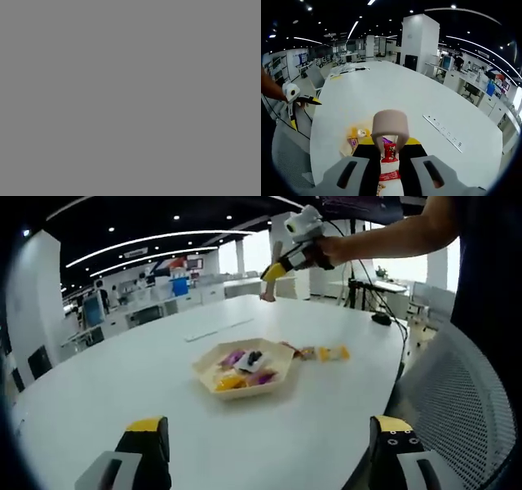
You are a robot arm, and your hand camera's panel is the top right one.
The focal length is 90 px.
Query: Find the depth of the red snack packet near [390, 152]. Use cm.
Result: 10.0
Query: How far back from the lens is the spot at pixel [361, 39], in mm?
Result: 5486
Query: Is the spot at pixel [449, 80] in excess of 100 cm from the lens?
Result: yes
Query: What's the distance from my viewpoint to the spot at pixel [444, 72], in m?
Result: 3.304
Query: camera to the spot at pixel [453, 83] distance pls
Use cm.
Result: 176.1
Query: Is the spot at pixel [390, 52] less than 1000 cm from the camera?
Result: yes
